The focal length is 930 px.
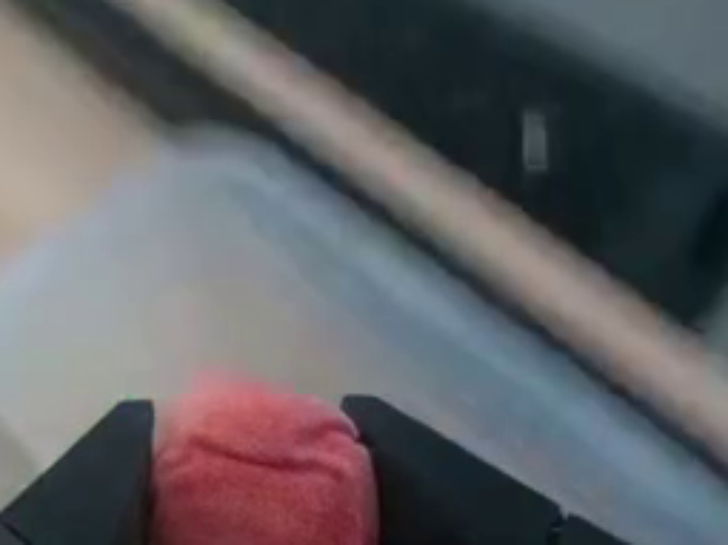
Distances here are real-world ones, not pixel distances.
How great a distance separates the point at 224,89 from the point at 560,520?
8.75 inches

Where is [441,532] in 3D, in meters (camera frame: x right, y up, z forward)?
(0.006, -0.021, 0.079)

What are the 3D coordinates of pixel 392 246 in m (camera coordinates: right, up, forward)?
(0.005, 0.005, 0.188)

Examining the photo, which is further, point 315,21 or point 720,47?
point 720,47

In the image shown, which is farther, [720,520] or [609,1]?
[609,1]

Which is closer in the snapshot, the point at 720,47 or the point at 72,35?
the point at 72,35

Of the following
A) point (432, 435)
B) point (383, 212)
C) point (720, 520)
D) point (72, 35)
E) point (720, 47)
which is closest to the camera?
point (432, 435)

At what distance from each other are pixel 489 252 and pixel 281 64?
94mm

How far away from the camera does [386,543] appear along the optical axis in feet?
0.295

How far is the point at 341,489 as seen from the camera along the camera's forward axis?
0.089m

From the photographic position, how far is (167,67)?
28.3 centimetres

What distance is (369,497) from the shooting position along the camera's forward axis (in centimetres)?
9.1

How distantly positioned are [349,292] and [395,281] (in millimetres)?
12

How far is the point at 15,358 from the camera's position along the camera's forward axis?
24.5cm

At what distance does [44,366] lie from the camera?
0.801 feet

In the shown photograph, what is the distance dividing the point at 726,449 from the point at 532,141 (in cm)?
41.1

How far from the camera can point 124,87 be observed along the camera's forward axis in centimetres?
29.1

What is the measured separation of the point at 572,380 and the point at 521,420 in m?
0.013

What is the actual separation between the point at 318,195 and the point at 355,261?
0.016 meters

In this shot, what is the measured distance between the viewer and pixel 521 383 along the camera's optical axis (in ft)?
0.577

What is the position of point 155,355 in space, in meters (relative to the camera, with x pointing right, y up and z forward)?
(-0.056, -0.022, 0.246)

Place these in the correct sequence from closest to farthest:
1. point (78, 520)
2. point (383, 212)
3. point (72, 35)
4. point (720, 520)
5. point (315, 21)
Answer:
1. point (78, 520)
2. point (720, 520)
3. point (383, 212)
4. point (72, 35)
5. point (315, 21)

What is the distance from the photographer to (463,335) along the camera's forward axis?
0.179 m
